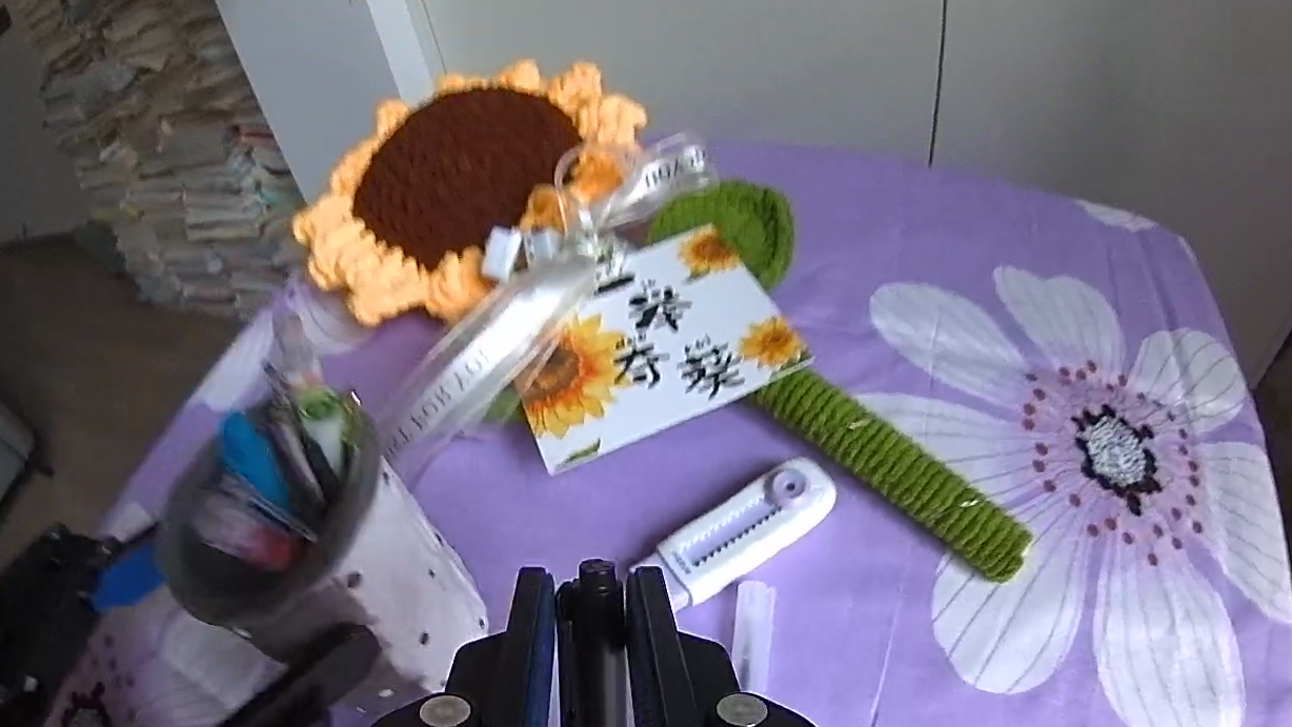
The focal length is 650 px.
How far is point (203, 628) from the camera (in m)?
0.237
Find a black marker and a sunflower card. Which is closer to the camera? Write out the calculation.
Black marker: pixel (594, 722), depth ≈ 11.4 cm
Sunflower card: pixel (683, 332), depth ≈ 25.6 cm
Comparison: 11.4 < 25.6
Answer: black marker
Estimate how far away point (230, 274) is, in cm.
117.7
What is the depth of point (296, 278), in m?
0.391
